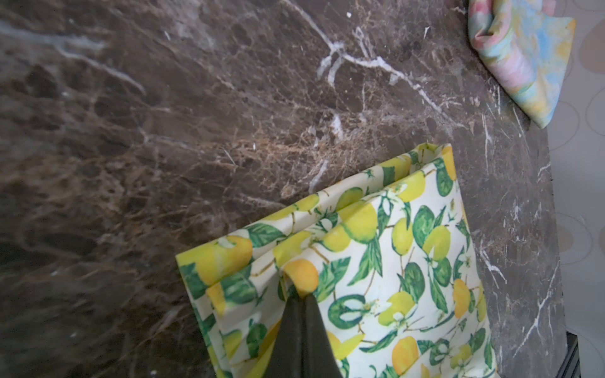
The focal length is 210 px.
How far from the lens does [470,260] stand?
0.152m

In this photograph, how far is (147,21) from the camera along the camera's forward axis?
0.087 metres

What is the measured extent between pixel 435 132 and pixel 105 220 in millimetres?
237

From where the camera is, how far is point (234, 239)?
3.54 inches

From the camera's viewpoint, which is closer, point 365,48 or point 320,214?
point 320,214

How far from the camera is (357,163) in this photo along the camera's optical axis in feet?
0.467

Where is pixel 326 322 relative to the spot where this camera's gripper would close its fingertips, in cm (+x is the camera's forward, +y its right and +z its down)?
(0.2, 1.2, 0.7)

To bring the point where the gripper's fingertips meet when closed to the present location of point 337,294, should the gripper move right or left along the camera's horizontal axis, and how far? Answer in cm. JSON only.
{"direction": "right", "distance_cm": 1.7}

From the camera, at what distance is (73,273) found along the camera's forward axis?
7.2cm

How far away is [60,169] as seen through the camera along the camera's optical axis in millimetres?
71

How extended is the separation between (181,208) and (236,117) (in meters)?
0.047

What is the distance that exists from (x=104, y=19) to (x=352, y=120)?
127 millimetres

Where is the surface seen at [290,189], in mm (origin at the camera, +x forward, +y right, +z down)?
(116, -5, 0)

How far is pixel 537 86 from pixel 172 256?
17.56 inches

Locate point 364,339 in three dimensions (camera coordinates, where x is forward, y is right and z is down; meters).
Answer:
(0.109, 0.033, 0.073)

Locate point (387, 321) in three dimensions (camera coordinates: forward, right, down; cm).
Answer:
(11.4, 4.7, 6.7)

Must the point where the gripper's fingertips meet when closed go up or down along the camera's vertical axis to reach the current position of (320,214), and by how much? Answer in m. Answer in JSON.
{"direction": "up", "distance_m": 0.038}

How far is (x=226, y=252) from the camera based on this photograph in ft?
0.284

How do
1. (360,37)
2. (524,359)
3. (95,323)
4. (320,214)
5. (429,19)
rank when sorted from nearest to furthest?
(95,323) < (320,214) < (360,37) < (429,19) < (524,359)

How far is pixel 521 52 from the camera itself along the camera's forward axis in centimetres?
25.1

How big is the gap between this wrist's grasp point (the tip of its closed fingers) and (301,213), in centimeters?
4.0

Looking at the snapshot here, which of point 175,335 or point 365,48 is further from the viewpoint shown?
point 365,48

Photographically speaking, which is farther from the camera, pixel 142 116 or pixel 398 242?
pixel 398 242

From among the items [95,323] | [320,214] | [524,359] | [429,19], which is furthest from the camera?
[524,359]

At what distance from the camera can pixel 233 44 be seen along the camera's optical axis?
0.104 m

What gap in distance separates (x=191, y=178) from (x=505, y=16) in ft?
1.090

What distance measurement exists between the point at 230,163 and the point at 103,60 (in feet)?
0.187
